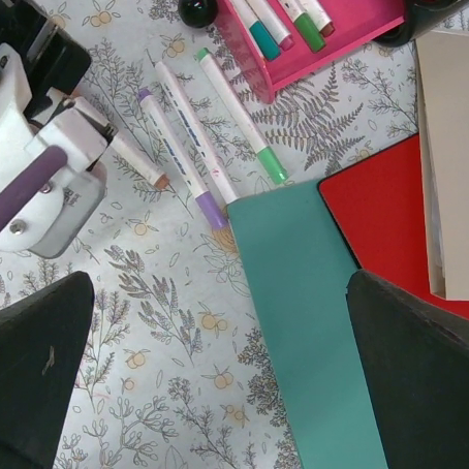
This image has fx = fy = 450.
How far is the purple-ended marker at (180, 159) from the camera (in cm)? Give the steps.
Real span ≈ 12.3 cm
Edges: (140, 91), (221, 228)
Apparent span = √((221 - 140)² + (228 - 91)²) = 159 px
Depth = focal length · real span / apparent span = 450 · 12.3 / 159 = 34.8 cm
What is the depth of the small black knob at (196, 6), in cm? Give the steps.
Real span ≈ 2.8 cm
Edges: (179, 6), (217, 6)
Apparent span = 217 - 179 = 38 px
Depth = focal length · real span / apparent span = 450 · 2.8 / 38 = 33.2 cm
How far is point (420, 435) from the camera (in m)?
0.10
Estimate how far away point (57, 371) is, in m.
0.12
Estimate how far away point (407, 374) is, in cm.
10.2
